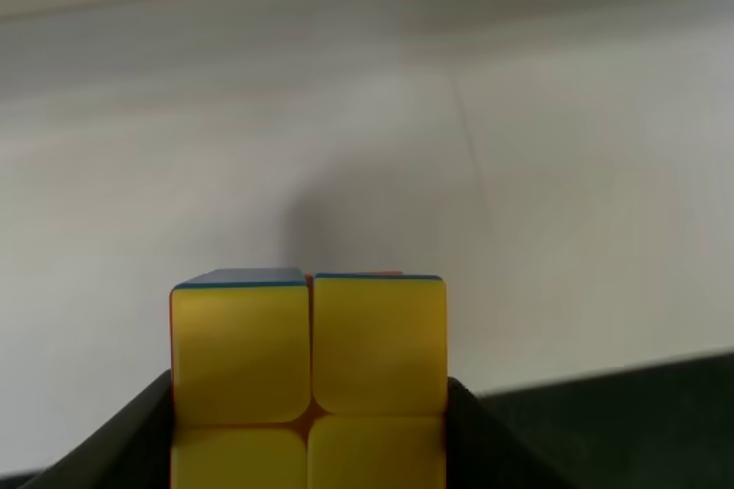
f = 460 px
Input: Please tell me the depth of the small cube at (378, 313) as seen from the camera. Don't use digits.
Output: Eight centimetres.
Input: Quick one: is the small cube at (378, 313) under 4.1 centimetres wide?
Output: Yep.
